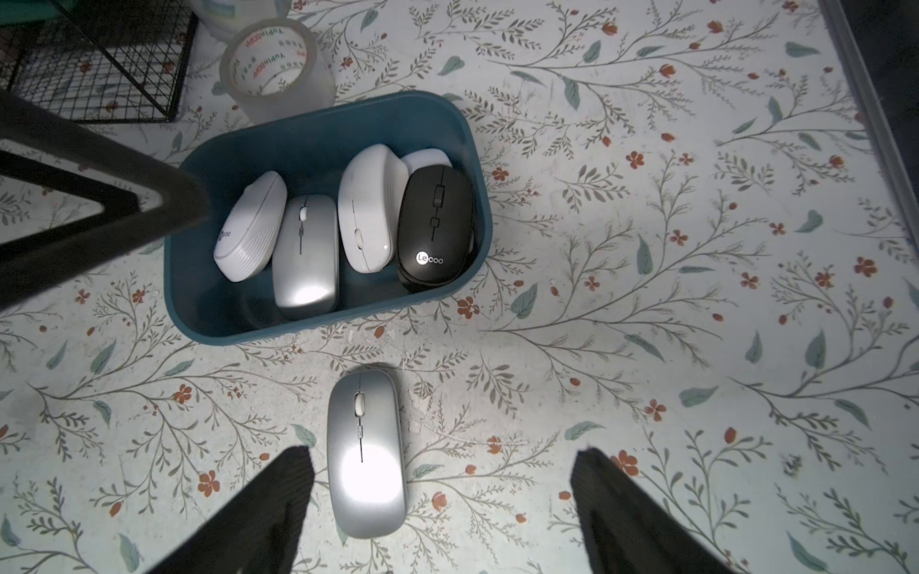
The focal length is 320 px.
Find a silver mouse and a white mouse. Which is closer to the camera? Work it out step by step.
Silver mouse: pixel (365, 437), depth ≈ 23.9 cm
White mouse: pixel (375, 178), depth ≈ 26.5 cm
Compare the depths: 23.9 < 26.5
Closer to the camera: silver mouse
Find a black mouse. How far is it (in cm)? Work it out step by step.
Position in the image: (435, 214)
Edge pixels: (397, 226), (472, 229)
Span in the image = √((472 − 397)² + (229 − 226)²) = 75 px
Physical span ≈ 5.7 cm
Distance from the camera = focal length × physical span ÷ span in the image = 320 × 5.7 ÷ 75 = 24.3 cm
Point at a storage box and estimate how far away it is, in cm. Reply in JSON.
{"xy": [308, 146], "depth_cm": 28.8}
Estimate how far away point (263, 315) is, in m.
0.290
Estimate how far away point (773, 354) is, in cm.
25.6
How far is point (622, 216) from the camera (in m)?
0.293
